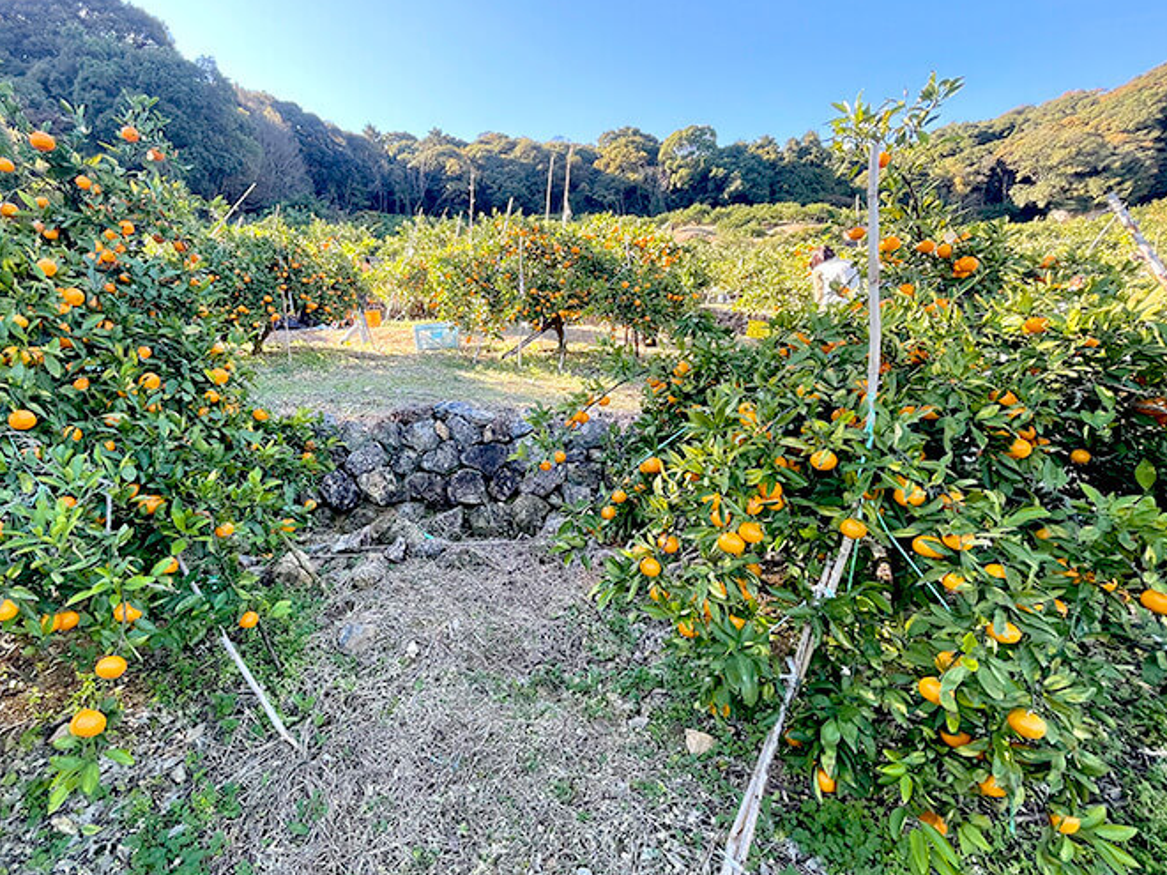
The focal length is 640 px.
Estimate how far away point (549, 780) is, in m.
1.924
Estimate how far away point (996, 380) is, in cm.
157.4
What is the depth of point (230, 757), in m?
1.963
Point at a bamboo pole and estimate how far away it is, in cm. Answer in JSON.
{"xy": [259, 692], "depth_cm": 193.0}
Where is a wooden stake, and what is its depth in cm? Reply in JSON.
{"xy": [817, 594], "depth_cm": 158.8}
